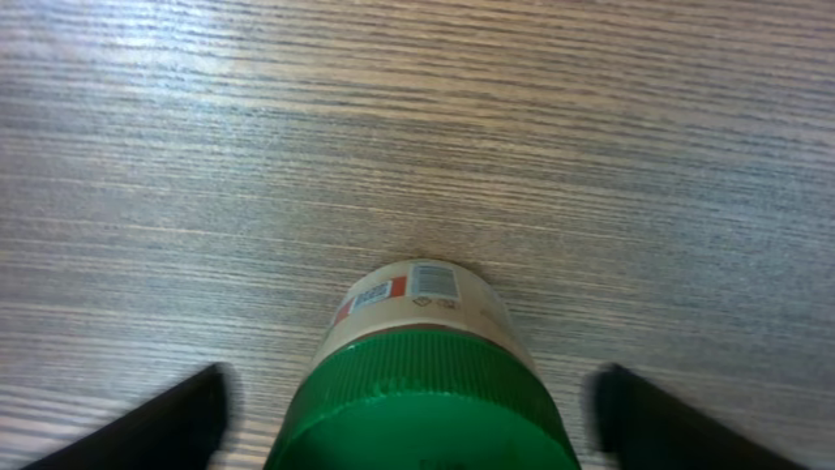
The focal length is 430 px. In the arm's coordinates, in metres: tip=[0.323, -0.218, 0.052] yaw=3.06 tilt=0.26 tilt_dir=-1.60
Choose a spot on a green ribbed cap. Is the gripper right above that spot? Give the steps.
Green ribbed cap: pixel (424, 397)
Spot straight below the gripper: (414, 386)
Offset right in the image ≈ 0.002 m
Offset up in the image ≈ 0.007 m, ignoring height (the point only appears below the landing spot because of the viewpoint)
Image right, in the arm's axes = (cos(yaw), sin(yaw)) = (cos(3.06), sin(3.06)) = (-0.997, 0.082)
Image up, in the arm's axes = (-sin(yaw), cos(yaw)) = (-0.082, -0.997)
Move = offset right × image right + offset up × image up = 0.002 × (-0.997, 0.082) + 0.007 × (-0.082, -0.997) = (-0.003, -0.007) m
New position = tip + move = (0.323, -0.218) + (-0.003, -0.007) = (0.320, -0.225) m
Distance to move = √((-0.003)² + (-0.007)²) = 0.008 m
Lined up (within 0.02 m)? 0.008 < 0.02, so yes
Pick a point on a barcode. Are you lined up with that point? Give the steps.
Barcode: pixel (433, 280)
Spot straight below the gripper: (414, 386)
Offset right in the image ≈ 0.005 m
Offset up in the image ≈ 0.013 m
Image right, in the arm's axes = (cos(yaw), sin(yaw)) = (cos(3.06), sin(3.06)) = (-0.997, 0.082)
Image up, in the arm's axes = (-sin(yaw), cos(yaw)) = (-0.082, -0.997)
Move = offset right × image right + offset up × image up = 0.005 × (-0.997, 0.082) + 0.013 × (-0.082, -0.997) = (-0.006, -0.013) m
New position = tip + move = (0.323, -0.218) + (-0.006, -0.013) = (0.317, -0.231) m
Distance to move = √((-0.006)² + (-0.013)²) = 0.014 m
Lined up (within 0.02 m)? 0.014 < 0.02, so yes
